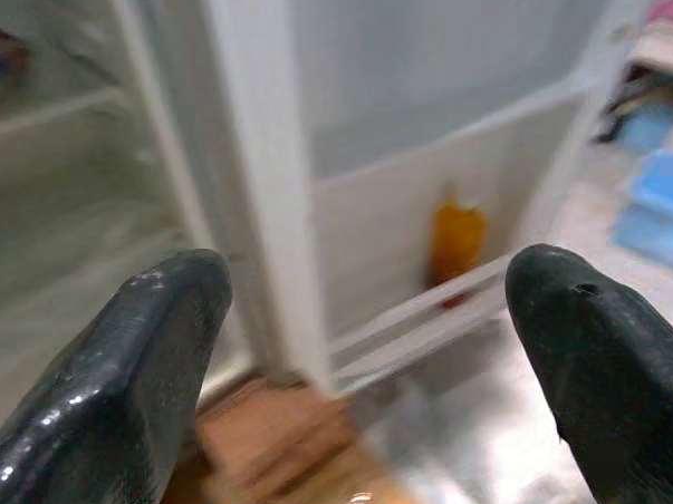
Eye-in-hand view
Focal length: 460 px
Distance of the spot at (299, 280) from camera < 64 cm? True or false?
true
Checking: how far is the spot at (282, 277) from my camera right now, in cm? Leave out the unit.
44.5
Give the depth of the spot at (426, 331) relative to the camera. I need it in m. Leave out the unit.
0.595
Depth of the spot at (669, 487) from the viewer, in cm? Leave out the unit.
5.9
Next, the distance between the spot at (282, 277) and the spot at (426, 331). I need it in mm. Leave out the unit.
242
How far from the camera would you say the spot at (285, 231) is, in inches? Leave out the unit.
15.3
